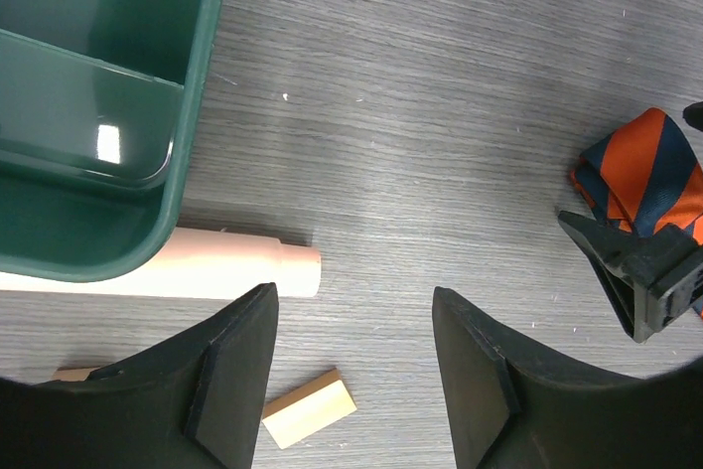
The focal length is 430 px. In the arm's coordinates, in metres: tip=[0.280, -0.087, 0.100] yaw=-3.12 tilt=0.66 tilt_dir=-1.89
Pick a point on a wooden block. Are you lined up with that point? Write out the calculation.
Wooden block: pixel (318, 404)
Spot straight below the gripper: (314, 235)
Offset right in the image ~ -0.001 m
Offset up in the image ~ -0.098 m
Image right, in the arm's axes = (cos(yaw), sin(yaw)) = (cos(-3.12), sin(-3.12)) = (-1.000, -0.022)
Image up, in the arm's axes = (-sin(yaw), cos(yaw)) = (0.022, -1.000)
Move = offset right * image right + offset up * image up = -0.001 * (-1.000, -0.022) + (-0.098) * (0.022, -1.000) = (-0.001, 0.098) m
New position = tip + move = (0.280, -0.087) + (-0.001, 0.098) = (0.279, 0.011) m
Distance to move = sqrt((-0.001)**2 + 0.098**2) = 0.098 m
Lined up (within 0.02 m)? 0.098 >= 0.02, so no
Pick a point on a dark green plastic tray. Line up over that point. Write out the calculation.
Dark green plastic tray: pixel (71, 77)
Spot straight below the gripper: (314, 235)
Offset right in the image ~ -0.103 m
Offset up in the image ~ 0.077 m
Image right, in the arm's axes = (cos(yaw), sin(yaw)) = (cos(-3.12), sin(-3.12)) = (-1.000, -0.022)
Image up, in the arm's axes = (-sin(yaw), cos(yaw)) = (0.022, -1.000)
Move = offset right * image right + offset up * image up = -0.103 * (-1.000, -0.022) + 0.077 * (0.022, -1.000) = (0.105, -0.075) m
New position = tip + move = (0.280, -0.087) + (0.105, -0.075) = (0.385, -0.162) m
Distance to move = sqrt(0.105**2 + (-0.075)**2) = 0.129 m
Lined up before the move (within 0.02 m)? 0.129 >= 0.02, so no
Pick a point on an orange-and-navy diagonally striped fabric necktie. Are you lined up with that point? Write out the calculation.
Orange-and-navy diagonally striped fabric necktie: pixel (636, 176)
Spot straight below the gripper: (314, 235)
Offset right in the image ~ 0.162 m
Offset up in the image ~ 0.032 m
Image right, in the arm's axes = (cos(yaw), sin(yaw)) = (cos(-3.12), sin(-3.12)) = (-1.000, -0.022)
Image up, in the arm's axes = (-sin(yaw), cos(yaw)) = (0.022, -1.000)
Move = offset right * image right + offset up * image up = 0.162 * (-1.000, -0.022) + 0.032 * (0.022, -1.000) = (-0.161, -0.036) m
New position = tip + move = (0.280, -0.087) + (-0.161, -0.036) = (0.119, -0.123) m
Distance to move = sqrt((-0.161)**2 + (-0.036)**2) = 0.165 m
Lined up (within 0.02 m)? 0.165 >= 0.02, so no
